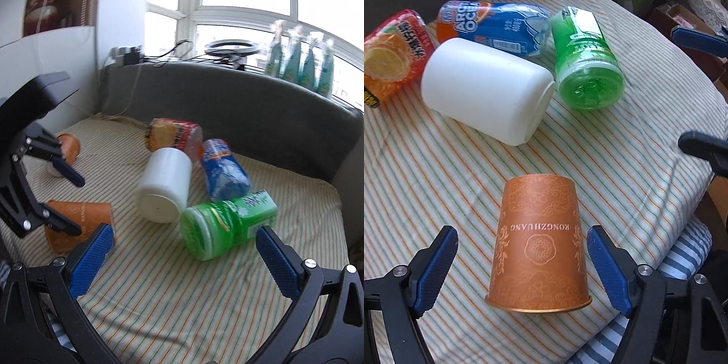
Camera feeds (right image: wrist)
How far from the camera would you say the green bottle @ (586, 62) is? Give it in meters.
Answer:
About 0.153 m
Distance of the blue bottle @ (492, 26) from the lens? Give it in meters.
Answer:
About 0.180 m
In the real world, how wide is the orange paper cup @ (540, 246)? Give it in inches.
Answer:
About 2.2 in
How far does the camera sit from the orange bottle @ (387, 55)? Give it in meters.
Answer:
About 0.150 m
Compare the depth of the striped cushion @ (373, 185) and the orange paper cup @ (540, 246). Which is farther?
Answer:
The striped cushion
